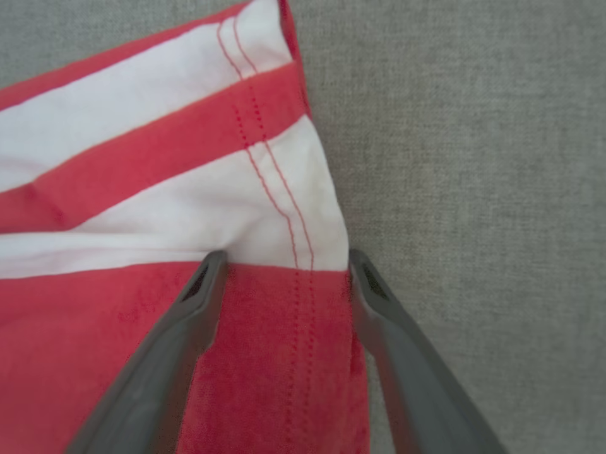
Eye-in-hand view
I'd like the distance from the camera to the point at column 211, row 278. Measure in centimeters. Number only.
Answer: 8.7
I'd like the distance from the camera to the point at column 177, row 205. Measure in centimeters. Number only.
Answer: 9.6
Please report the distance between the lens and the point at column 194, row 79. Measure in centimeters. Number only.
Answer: 9.0
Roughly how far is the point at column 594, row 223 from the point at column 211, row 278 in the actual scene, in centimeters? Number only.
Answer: 10.6
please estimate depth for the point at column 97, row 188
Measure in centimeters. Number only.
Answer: 9.8
